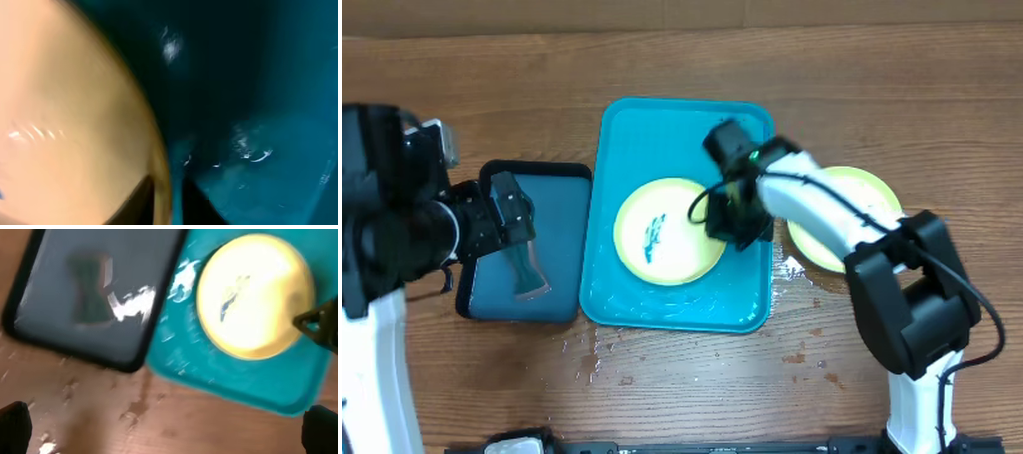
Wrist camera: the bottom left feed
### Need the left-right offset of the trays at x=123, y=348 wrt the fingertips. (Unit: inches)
2.5 in to the left

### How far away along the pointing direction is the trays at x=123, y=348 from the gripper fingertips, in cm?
27.0 cm

